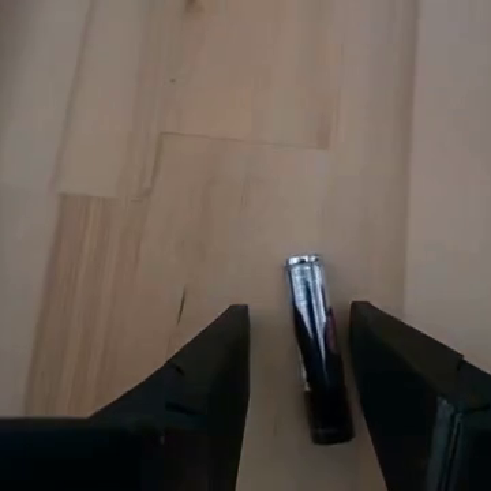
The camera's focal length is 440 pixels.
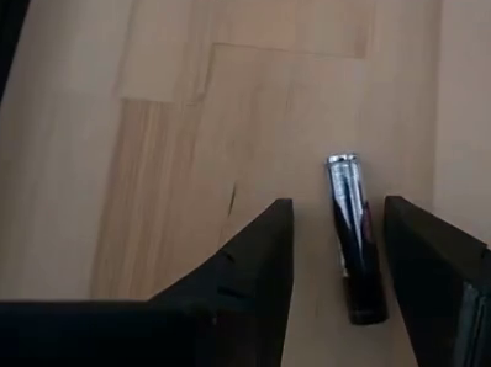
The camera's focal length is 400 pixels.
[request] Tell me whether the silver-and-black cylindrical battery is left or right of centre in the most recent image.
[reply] Right
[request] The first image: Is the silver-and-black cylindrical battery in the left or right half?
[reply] Right
